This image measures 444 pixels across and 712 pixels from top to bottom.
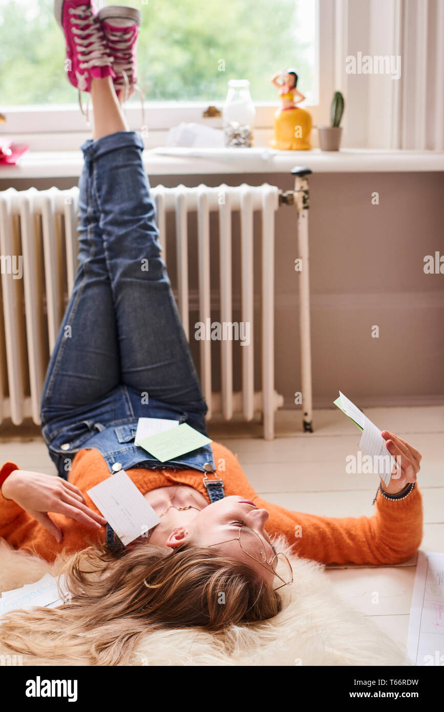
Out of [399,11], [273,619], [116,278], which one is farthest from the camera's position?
[399,11]

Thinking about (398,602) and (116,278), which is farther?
(116,278)

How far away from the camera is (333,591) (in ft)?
3.51

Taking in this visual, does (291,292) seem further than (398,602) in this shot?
Yes

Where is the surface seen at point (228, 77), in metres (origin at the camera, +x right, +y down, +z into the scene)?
(0.02, -0.84, 1.97)

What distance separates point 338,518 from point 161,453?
1.14 feet

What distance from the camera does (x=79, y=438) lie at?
136cm

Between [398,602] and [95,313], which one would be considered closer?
[398,602]

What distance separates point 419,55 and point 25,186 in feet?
3.78

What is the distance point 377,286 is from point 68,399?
3.32 feet

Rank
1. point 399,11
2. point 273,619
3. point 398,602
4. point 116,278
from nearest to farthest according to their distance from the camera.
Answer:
point 273,619, point 398,602, point 116,278, point 399,11

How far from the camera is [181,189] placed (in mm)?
1681

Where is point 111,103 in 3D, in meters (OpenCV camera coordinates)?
(-0.27, -0.61, 1.58)

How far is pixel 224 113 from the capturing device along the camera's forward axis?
184 centimetres

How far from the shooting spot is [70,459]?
1358 mm

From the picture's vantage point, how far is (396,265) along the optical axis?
195cm

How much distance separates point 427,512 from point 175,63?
1449 mm

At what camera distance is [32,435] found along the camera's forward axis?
72.4 inches

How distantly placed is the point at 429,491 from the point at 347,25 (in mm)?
1343

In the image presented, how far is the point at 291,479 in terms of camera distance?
1.55 m

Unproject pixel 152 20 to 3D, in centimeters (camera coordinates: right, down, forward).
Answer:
(-20, -98, 192)

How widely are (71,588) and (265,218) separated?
3.38 feet

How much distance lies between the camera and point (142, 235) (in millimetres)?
1460
